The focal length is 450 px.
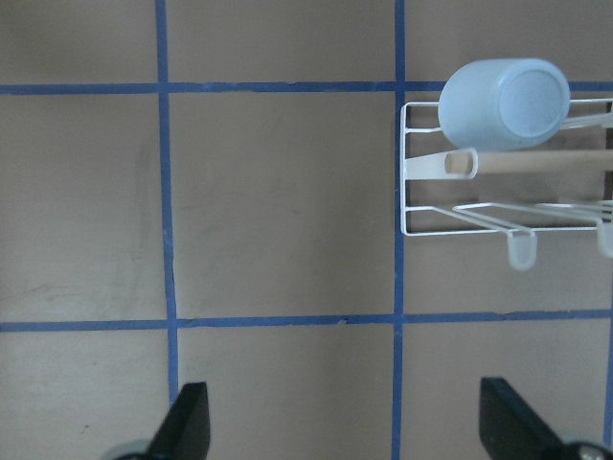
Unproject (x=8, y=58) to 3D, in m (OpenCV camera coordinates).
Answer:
(-0.294, -0.168, 0.433)

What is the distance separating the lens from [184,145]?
17.60 inches

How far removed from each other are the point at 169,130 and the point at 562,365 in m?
0.486

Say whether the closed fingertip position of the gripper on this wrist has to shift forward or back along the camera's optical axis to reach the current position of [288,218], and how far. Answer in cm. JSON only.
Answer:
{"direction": "forward", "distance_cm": 29.8}

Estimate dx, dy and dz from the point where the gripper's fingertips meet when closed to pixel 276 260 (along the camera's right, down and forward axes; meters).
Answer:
(-0.045, -0.026, 0.302)

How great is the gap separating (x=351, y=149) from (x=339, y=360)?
0.729 feet

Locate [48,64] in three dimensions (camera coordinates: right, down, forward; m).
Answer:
(-0.255, -0.162, 0.435)

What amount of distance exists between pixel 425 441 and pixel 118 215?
0.407m

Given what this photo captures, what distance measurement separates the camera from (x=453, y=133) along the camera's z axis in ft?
1.184

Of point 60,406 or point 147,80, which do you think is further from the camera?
point 60,406

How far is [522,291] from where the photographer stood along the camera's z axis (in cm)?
47.5

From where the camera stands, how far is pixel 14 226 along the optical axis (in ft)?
1.473

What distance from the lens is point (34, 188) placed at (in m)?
0.446

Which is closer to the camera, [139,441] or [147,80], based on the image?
[147,80]

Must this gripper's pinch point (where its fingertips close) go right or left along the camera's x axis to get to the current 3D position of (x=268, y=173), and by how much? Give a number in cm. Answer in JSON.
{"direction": "left", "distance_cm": 5.2}

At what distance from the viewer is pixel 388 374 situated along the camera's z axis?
1.571 feet

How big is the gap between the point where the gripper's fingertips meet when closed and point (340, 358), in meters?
0.326

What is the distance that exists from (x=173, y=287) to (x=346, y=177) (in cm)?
21.1

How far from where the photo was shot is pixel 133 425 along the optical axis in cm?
47.4

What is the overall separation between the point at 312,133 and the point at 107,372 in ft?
1.076

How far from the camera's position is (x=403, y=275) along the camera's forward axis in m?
0.469

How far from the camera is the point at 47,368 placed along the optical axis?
0.465 meters

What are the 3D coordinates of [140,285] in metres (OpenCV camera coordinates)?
(-0.173, 0.057, 0.460)

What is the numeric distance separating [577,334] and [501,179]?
7.50 inches
